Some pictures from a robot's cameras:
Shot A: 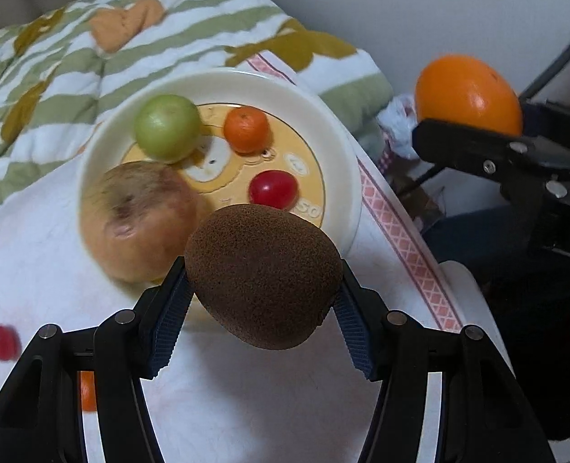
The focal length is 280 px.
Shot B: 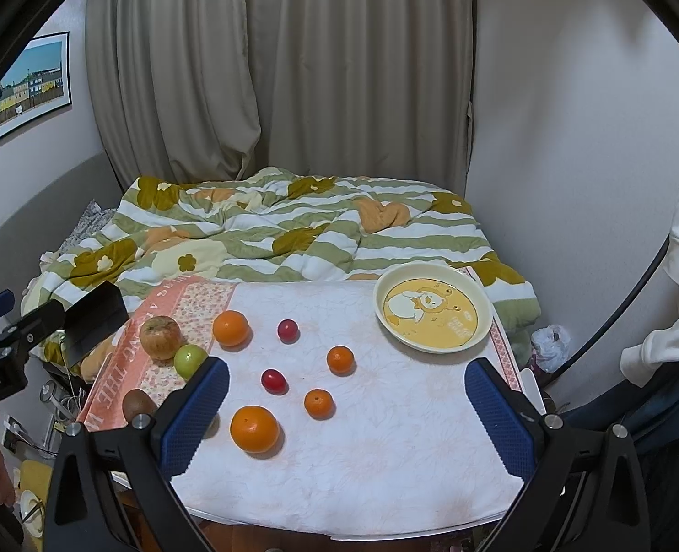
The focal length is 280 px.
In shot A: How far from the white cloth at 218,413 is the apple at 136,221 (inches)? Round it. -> 5 in
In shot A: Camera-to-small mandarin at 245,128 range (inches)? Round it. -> 7 in
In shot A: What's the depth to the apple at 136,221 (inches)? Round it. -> 5 in
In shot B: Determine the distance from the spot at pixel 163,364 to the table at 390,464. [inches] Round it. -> 15 in
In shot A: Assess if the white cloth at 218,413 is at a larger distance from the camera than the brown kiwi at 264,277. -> Yes
